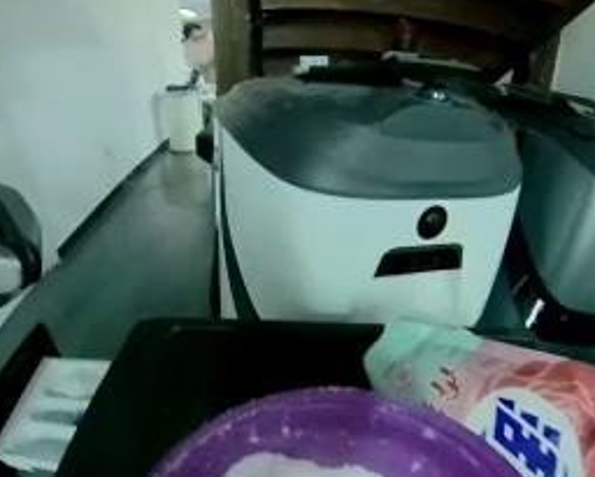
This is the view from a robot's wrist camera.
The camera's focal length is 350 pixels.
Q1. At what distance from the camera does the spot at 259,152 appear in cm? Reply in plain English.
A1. The depth of the spot at 259,152 is 52.8cm.

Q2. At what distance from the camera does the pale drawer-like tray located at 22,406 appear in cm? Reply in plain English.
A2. The depth of the pale drawer-like tray located at 22,406 is 31.6cm.

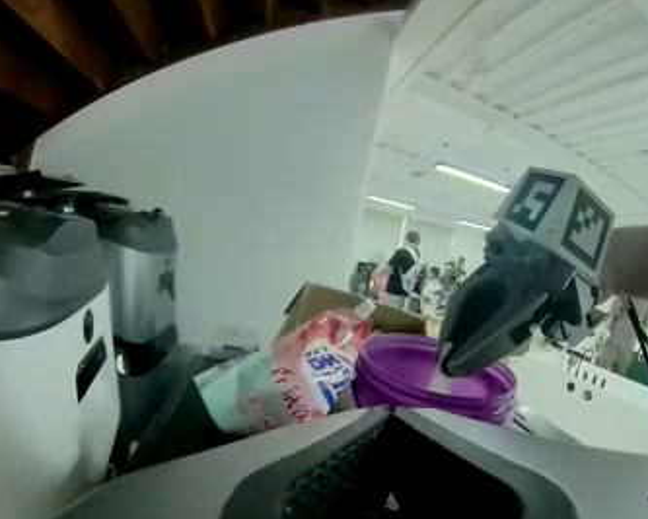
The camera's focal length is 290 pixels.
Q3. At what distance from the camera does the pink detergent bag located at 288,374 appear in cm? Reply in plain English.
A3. The depth of the pink detergent bag located at 288,374 is 36.4cm.

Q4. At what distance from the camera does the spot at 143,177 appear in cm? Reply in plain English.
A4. The depth of the spot at 143,177 is 131.0cm.

